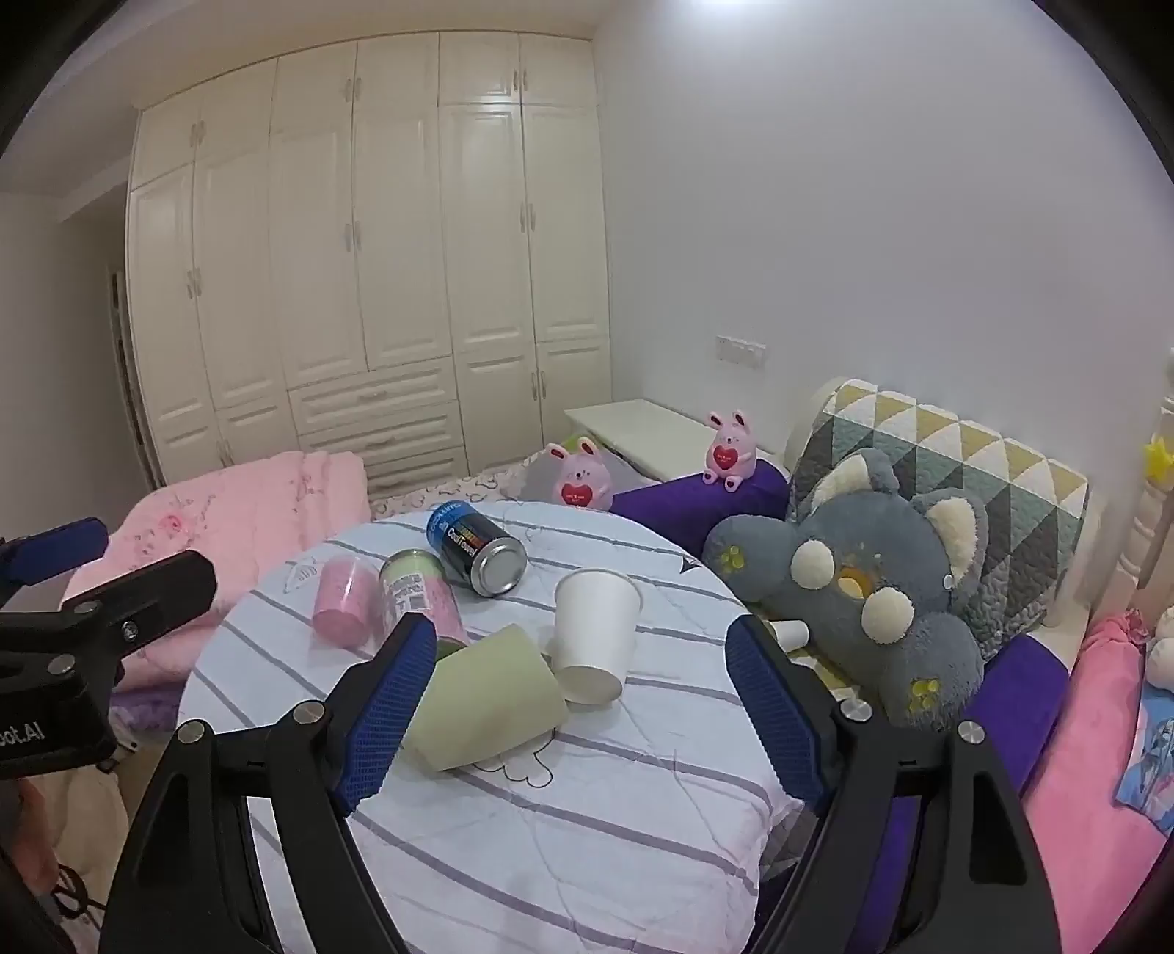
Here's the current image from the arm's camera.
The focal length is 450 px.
<question>Before I do anything, I need to know how wide the white paper cup seen at <596, 604> is.</question>
<answer>5.7 cm</answer>
<question>What's the actual width across the CoolTowel can seen at <486, 558>?</question>
<answer>5.8 cm</answer>
<question>distance the white paper cup seen at <596, 604> and the CoolTowel can seen at <486, 558></question>
<answer>13.3 cm</answer>
<question>How distant is the grey plush toy seen at <878, 571> from the pink cup seen at <348, 584>?</question>
<answer>74.5 cm</answer>
